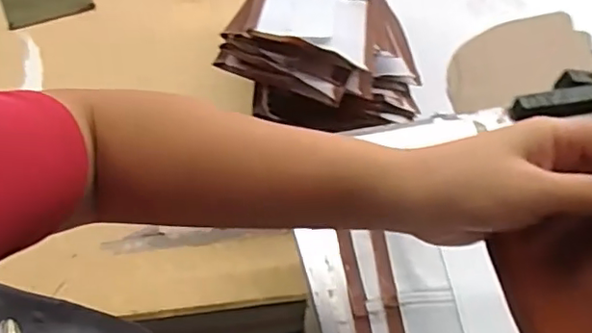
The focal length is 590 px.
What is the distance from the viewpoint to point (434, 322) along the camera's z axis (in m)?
0.396

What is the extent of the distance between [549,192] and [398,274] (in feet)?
0.510

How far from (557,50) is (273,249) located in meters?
0.458

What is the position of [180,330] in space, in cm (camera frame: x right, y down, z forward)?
(-10.9, 15.3, 55.9)

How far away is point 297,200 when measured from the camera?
329 millimetres

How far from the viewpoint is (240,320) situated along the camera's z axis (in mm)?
565

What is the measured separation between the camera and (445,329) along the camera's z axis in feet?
1.293

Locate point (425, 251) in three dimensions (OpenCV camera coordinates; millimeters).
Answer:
(90, 59, 423)

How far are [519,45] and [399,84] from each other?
0.283m

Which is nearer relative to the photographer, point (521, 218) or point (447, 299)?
point (521, 218)

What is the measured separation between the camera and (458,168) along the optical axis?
28.9 cm

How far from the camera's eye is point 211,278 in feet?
1.795

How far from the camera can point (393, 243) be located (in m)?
0.418

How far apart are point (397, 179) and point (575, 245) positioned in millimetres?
89

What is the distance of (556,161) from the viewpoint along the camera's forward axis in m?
0.291

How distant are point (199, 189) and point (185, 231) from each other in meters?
0.238

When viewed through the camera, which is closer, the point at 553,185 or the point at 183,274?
the point at 553,185

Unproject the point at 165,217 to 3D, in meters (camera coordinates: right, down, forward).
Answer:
(-0.083, 0.032, 0.370)

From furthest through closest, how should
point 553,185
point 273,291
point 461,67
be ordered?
point 461,67
point 273,291
point 553,185

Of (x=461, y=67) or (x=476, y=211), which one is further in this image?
(x=461, y=67)

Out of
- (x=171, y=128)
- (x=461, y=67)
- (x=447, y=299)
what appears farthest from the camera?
(x=461, y=67)

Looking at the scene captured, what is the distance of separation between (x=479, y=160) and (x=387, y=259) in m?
0.152

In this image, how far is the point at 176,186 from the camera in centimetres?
34.8
